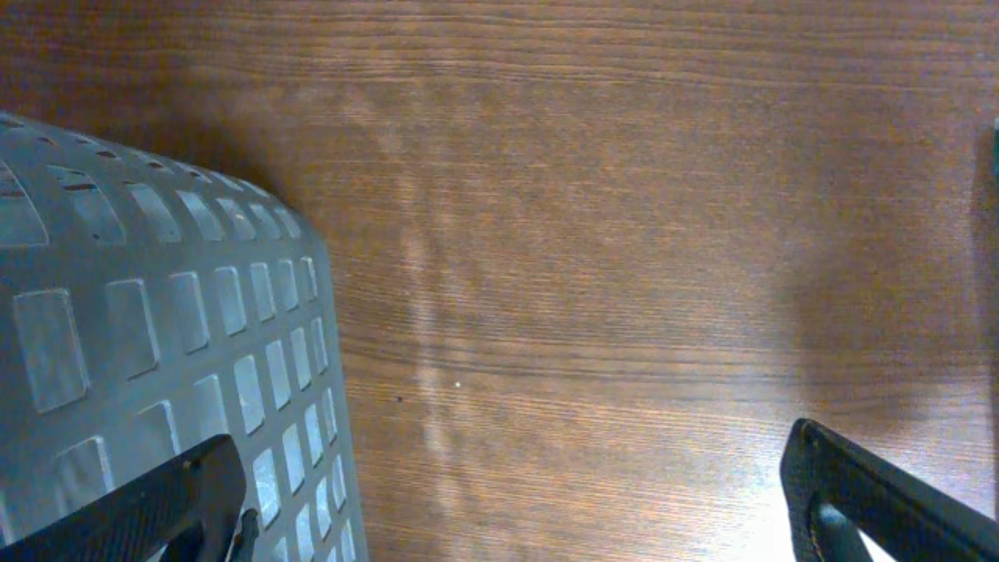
fingertips to the grey perforated basket at pixel column 167, row 317 ... 11.3 centimetres
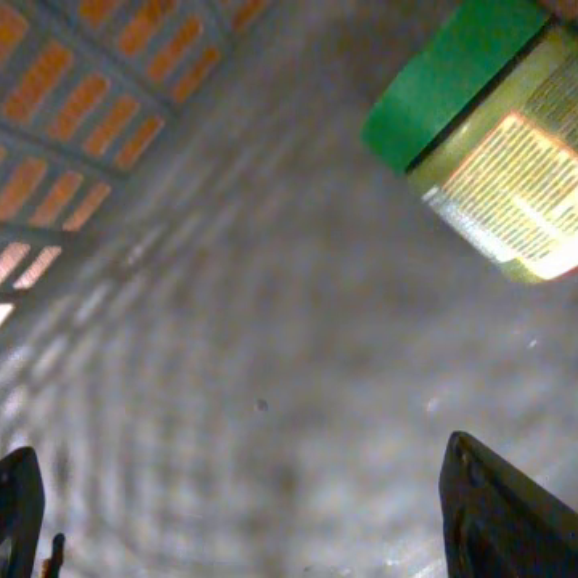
fingertips to the ridged green screw lid at pixel column 490, row 29 ... 14.5 centimetres
